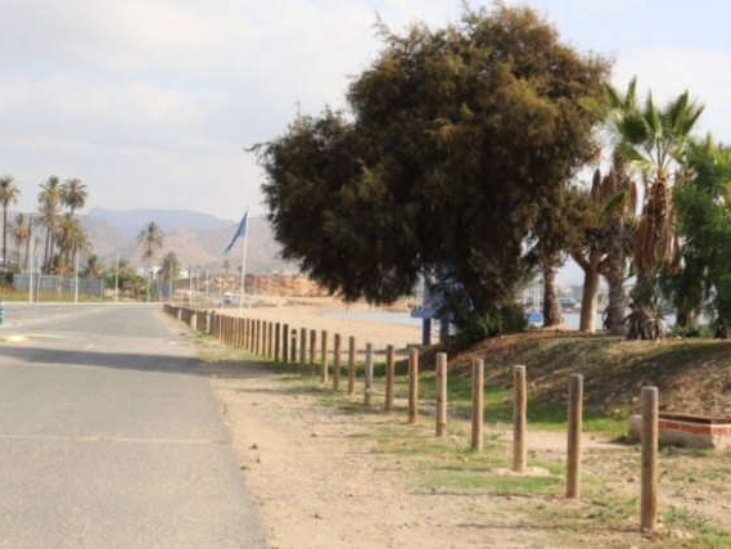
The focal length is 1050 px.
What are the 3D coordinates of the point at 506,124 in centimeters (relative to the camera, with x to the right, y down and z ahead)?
(308, -327, 2280)

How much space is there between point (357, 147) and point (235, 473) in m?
15.2

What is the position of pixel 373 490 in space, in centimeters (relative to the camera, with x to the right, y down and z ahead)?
(7, 196, 952)

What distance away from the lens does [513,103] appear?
22.6m

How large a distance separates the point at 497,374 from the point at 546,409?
14.8 feet

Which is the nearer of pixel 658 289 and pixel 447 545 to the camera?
pixel 447 545

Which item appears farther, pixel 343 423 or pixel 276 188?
pixel 276 188

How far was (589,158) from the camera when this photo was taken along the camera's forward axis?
24.7 metres

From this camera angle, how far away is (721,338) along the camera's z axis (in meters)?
18.4

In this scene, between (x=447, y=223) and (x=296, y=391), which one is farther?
(x=447, y=223)

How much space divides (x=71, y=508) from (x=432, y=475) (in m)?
3.86

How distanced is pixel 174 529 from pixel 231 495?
1.42m

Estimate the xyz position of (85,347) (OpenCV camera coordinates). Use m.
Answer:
(-8.44, 2.21, 31.42)

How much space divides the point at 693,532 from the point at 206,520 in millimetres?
3599

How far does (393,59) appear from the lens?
2465 cm

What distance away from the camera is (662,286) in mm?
18030

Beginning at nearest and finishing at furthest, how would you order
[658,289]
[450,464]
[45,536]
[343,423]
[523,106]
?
1. [45,536]
2. [450,464]
3. [343,423]
4. [658,289]
5. [523,106]

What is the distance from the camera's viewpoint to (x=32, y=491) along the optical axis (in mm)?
8360

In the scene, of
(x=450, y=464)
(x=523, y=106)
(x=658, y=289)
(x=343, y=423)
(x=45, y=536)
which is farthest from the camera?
(x=523, y=106)

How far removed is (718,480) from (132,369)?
15779mm

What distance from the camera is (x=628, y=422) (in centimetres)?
1373

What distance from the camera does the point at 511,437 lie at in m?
13.9

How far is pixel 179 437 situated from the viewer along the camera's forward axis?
39.8 feet
